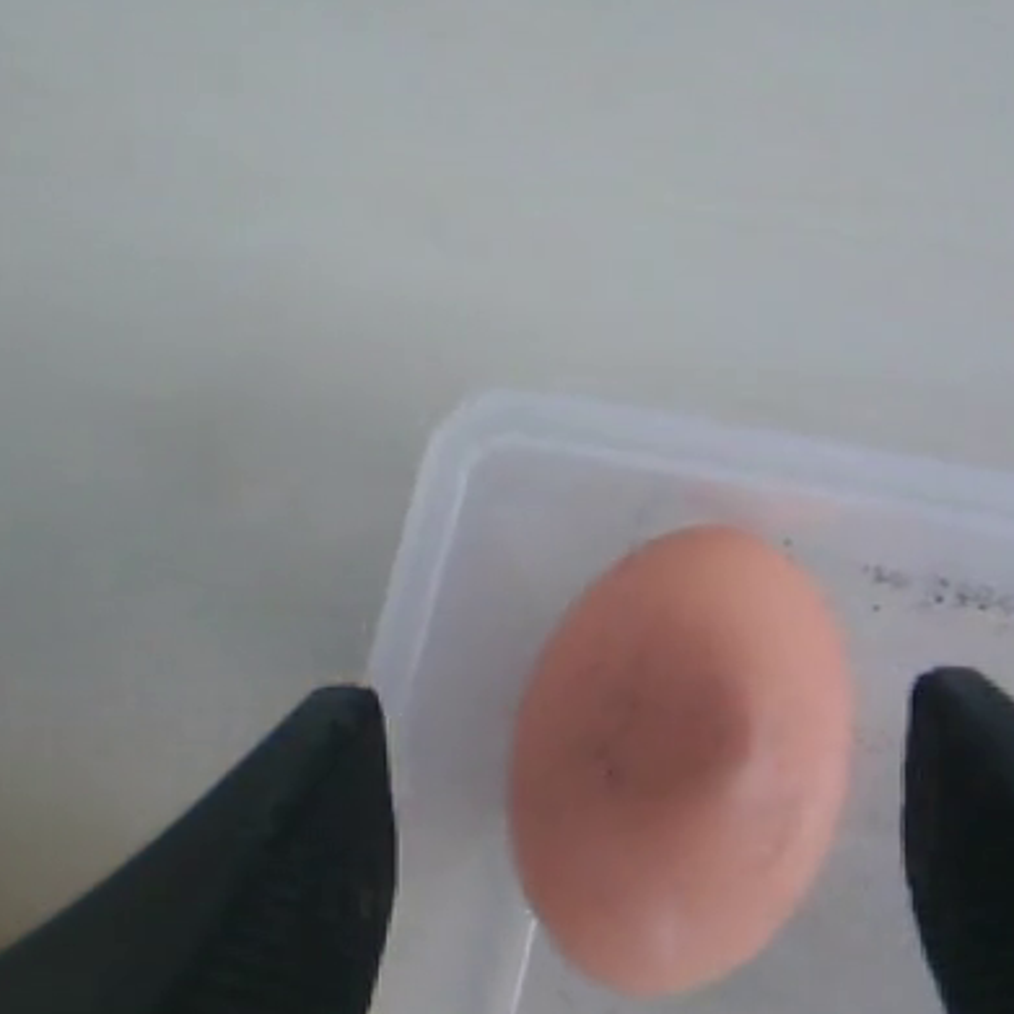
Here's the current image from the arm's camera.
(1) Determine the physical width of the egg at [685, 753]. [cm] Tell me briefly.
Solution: From the image, the width of the egg at [685, 753] is estimated at 4.3 centimeters.
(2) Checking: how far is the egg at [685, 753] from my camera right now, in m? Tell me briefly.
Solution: The egg at [685, 753] appears at a camera distance of 0.148 meters.
